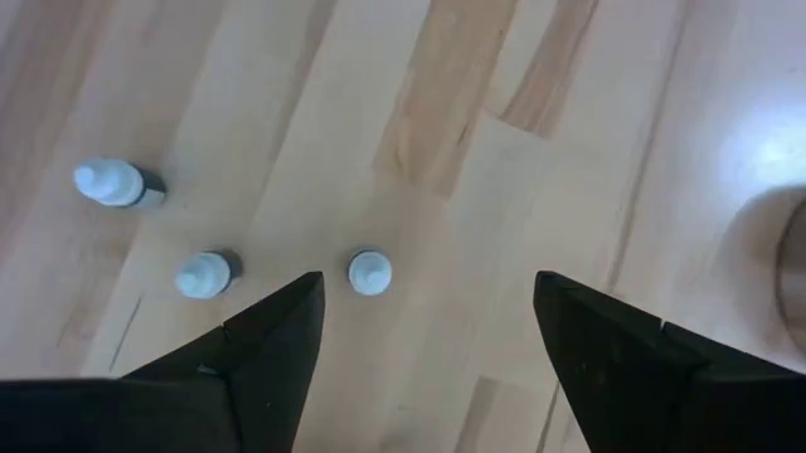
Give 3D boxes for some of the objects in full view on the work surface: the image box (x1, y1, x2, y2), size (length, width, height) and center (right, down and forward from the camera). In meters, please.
1. small white-capped bottle: [73, 159, 166, 208], [0.017, 0.017, 0.045], [-0.109, -0.016, 0.163] m
2. small white-capped bottle: [175, 250, 243, 299], [0.017, 0.015, 0.042], [-0.078, 0.019, 0.169] m

